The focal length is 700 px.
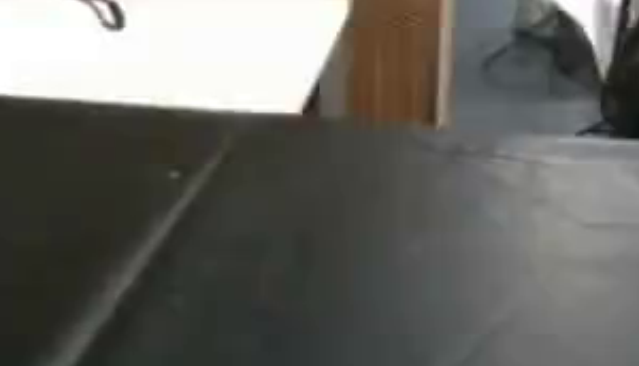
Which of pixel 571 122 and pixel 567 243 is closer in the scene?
pixel 567 243

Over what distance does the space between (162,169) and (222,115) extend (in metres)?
0.10

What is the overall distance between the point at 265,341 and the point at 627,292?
187 millimetres

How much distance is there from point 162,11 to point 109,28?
0.10m

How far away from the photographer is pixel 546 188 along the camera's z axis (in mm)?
454

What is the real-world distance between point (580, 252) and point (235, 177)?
22.5cm

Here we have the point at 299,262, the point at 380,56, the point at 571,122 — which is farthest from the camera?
the point at 571,122

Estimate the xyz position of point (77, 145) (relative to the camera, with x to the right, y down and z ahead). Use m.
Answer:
(-0.160, -0.023, 0.521)

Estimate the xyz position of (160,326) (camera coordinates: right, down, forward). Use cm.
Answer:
(-7.2, 6.7, 33.9)

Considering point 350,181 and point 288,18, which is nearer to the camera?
point 350,181

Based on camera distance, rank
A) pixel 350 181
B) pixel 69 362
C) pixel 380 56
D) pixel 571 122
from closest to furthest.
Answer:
pixel 69 362, pixel 350 181, pixel 380 56, pixel 571 122

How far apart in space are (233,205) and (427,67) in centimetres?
62.6

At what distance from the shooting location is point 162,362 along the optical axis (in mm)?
316

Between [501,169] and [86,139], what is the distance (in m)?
0.29

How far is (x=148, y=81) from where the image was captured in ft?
2.19

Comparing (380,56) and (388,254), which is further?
(380,56)

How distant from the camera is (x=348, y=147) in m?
0.52

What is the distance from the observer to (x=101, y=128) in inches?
21.54

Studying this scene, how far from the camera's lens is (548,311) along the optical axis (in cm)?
33.4

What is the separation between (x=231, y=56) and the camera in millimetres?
735

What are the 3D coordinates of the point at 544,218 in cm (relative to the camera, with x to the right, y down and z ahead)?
(13.8, 2.1, 41.7)

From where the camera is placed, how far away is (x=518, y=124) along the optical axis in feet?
8.98

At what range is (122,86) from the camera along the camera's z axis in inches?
25.78
